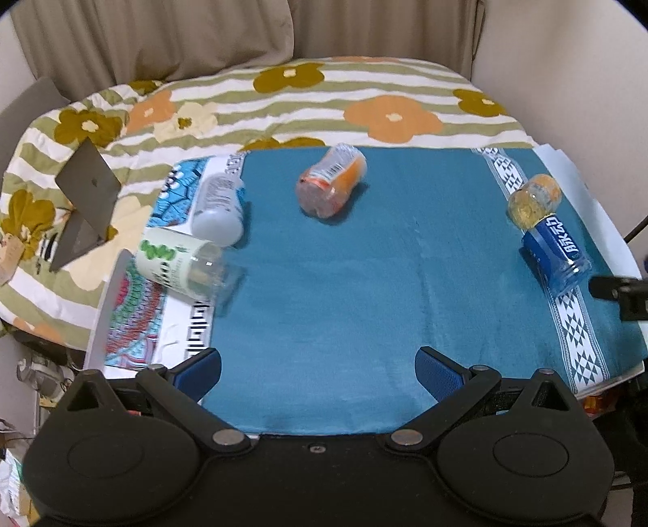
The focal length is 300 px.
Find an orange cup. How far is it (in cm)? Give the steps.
Pixel: (332, 185)
Edges: (315, 163), (348, 199)
Size in pixels = √((348 − 315)² + (199 − 163)²) = 49 px
Physical size ≈ 5.6 cm
Depth = focal length × physical size / size in pixels = 300 × 5.6 / 49 = 34.3 cm
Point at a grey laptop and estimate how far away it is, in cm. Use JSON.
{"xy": [87, 203], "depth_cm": 54.3}
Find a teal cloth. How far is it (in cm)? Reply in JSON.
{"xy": [344, 292], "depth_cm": 30.7}
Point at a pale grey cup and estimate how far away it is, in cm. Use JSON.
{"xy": [221, 205], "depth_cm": 30.3}
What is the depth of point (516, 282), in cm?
30.0
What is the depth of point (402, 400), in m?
0.249
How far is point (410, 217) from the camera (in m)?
0.352
